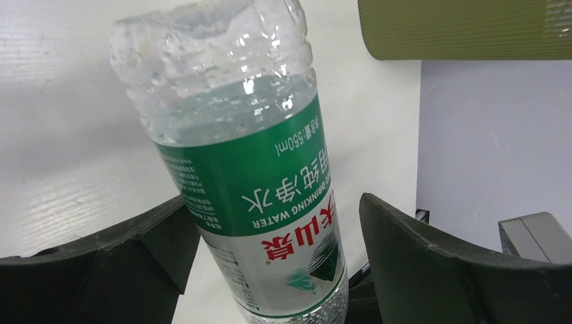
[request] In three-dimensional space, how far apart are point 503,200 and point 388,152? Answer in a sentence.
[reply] In the real scene, point 503,200 and point 388,152 are separated by 10.9 inches, point to point.
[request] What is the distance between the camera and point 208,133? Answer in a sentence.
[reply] In camera coordinates, point 208,133 has a depth of 3.5 inches.
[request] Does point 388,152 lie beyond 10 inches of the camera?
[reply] yes
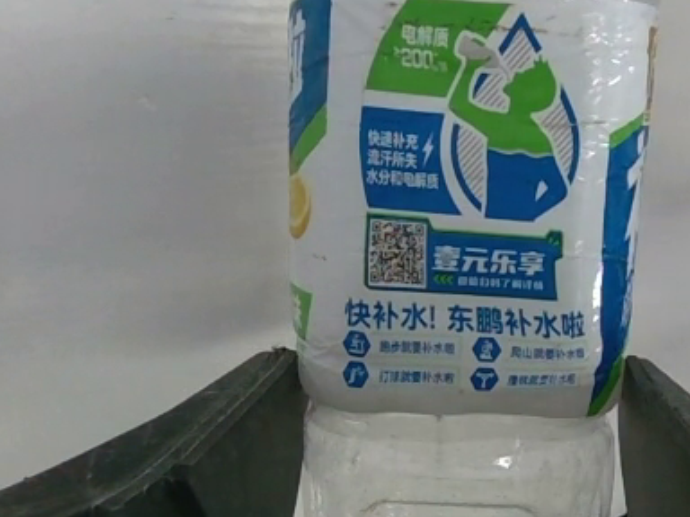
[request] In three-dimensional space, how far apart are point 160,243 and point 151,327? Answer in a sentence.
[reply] In the real scene, point 160,243 and point 151,327 are separated by 1.1 inches, point to point.
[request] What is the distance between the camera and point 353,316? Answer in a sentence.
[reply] In camera coordinates, point 353,316 has a depth of 4.9 inches.
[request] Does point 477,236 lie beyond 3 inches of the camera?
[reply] yes
